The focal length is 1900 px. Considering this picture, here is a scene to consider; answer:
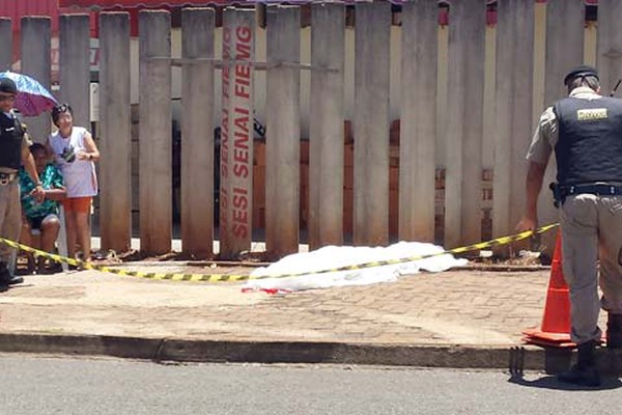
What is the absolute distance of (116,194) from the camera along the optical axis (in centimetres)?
1936

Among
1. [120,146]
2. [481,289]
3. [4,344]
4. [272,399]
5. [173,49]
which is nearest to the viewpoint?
[272,399]

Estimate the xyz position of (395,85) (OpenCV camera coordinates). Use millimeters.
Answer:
(1019, -1469, 22908)

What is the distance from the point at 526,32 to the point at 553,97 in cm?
66

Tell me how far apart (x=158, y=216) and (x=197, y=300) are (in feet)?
12.3

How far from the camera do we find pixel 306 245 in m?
19.9

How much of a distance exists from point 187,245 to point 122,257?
689mm

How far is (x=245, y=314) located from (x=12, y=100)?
3.46 meters

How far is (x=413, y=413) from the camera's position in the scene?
1046 cm

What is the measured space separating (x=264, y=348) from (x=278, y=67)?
254 inches

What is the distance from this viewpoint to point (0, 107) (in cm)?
1639

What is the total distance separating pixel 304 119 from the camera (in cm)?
2388

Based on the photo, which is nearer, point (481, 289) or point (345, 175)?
point (481, 289)

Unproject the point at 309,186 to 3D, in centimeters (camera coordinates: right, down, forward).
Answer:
(-2, -21, 1913)

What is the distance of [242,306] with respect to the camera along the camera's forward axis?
15.1 m

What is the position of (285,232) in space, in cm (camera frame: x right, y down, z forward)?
(-25, 25, 1885)

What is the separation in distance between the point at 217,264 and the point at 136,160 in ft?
14.8

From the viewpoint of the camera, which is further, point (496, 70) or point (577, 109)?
point (496, 70)

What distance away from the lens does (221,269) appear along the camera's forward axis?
18543 millimetres

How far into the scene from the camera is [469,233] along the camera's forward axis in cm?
1857

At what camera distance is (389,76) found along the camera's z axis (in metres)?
18.6

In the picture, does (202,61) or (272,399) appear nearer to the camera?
(272,399)

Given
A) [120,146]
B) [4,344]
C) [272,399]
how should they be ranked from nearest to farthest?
[272,399], [4,344], [120,146]
